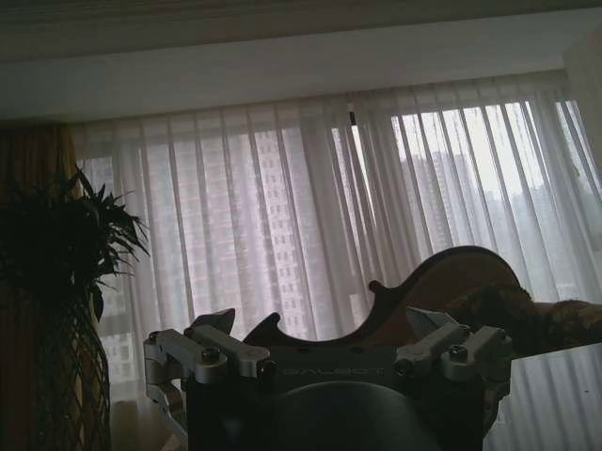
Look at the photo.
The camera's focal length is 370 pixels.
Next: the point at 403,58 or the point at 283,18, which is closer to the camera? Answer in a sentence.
The nearer one is the point at 283,18.

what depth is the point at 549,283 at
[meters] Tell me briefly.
2.62 m, roughly.

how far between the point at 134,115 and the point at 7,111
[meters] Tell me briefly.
approx 0.67 m

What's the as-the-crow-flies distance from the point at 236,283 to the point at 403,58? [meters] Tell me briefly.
Approximately 1.75 m.

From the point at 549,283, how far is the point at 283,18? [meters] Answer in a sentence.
It comes to 2.49 m.

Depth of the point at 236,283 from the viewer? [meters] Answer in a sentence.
It's 2.45 m away.

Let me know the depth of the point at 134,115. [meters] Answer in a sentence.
It's roughly 2.43 m from the lens.

